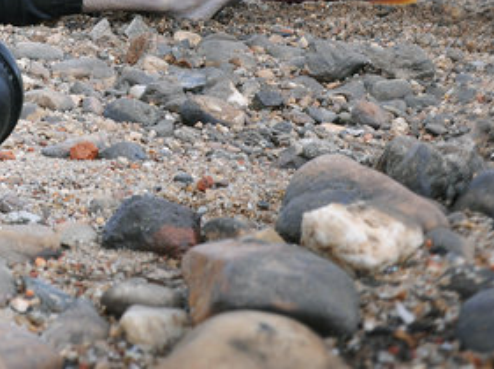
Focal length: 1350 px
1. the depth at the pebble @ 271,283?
Looking through the camera, the pebble @ 271,283 is about 70.3 cm away.
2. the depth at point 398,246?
Looking through the camera, point 398,246 is about 75.4 cm away.
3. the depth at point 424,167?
Looking through the camera, point 424,167 is about 84.6 cm away.
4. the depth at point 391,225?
Looking through the camera, point 391,225 is about 76.2 cm away.
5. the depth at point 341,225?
Looking through the camera, point 341,225 is about 75.6 cm away.
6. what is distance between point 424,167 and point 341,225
Measured in 3D, the distance from point 424,167 to point 341,225 is 11.5 cm.
